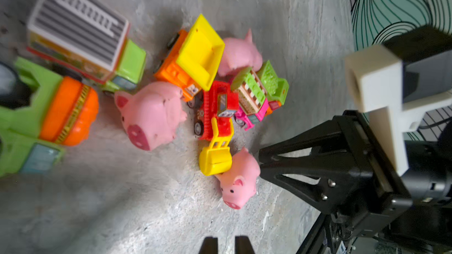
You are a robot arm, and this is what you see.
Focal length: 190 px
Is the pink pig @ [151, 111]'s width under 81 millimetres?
Yes.
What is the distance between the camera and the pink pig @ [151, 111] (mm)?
Approximately 97 millimetres.
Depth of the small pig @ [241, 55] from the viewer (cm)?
Approximately 15.4 centimetres.
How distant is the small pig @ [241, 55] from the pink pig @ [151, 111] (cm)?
Approximately 9.3 centimetres.
